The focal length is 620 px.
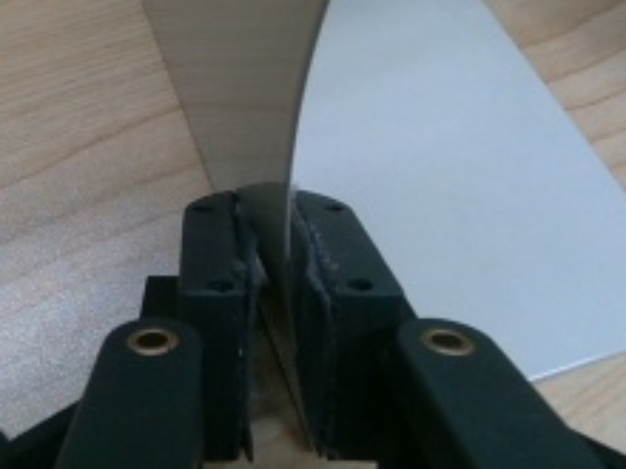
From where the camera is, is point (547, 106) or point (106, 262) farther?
point (547, 106)

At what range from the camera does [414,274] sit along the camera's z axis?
0.399 feet

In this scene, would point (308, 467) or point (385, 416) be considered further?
point (308, 467)

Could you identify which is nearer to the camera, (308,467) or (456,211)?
(308,467)

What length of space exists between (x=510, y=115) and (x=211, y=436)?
4.47 inches

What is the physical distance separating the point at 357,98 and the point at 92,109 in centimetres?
6.0

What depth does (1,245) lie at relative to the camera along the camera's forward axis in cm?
10.7

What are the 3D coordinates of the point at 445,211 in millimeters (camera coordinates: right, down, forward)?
(26, -5, 133)

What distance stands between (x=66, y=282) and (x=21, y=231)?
14 mm

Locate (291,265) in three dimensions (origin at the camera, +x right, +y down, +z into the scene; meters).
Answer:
(-0.003, 0.004, 0.080)

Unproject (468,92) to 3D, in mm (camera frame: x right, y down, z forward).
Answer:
(35, -34, 153)

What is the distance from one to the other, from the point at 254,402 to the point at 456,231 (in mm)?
55

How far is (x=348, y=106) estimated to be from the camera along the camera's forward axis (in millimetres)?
142

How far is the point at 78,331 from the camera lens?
4.05 inches

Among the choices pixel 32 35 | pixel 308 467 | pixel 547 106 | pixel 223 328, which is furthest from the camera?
pixel 547 106

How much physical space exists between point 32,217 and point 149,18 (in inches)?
2.28

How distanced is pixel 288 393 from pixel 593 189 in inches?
3.28

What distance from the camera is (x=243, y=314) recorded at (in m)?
0.065

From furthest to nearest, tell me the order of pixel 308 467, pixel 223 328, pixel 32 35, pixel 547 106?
pixel 547 106, pixel 32 35, pixel 308 467, pixel 223 328

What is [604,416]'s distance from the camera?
0.119 m

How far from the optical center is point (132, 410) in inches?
1.88

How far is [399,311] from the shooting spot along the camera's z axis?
67 millimetres

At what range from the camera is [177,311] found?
64mm
